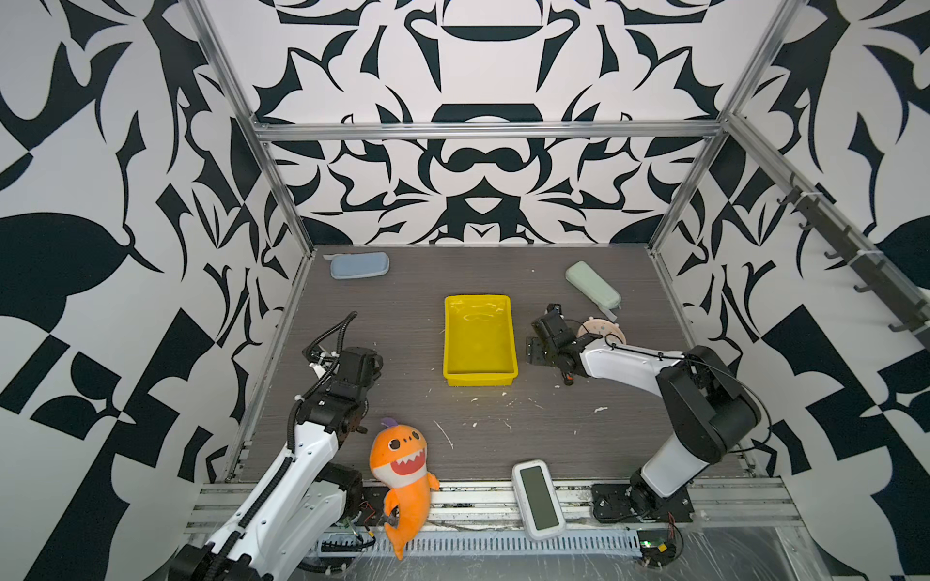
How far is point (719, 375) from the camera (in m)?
0.491
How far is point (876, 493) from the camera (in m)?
0.602
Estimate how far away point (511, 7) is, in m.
0.762
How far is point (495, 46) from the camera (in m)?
0.821
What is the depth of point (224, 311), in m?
0.871
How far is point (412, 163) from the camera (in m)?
1.054
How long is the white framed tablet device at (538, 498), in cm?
14.2
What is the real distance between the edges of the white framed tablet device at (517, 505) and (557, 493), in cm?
8.3
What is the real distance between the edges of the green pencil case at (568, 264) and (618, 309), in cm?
19.6
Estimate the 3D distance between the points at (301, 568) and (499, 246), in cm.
98.5
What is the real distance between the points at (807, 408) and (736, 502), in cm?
24.1
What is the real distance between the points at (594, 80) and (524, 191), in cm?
34.5
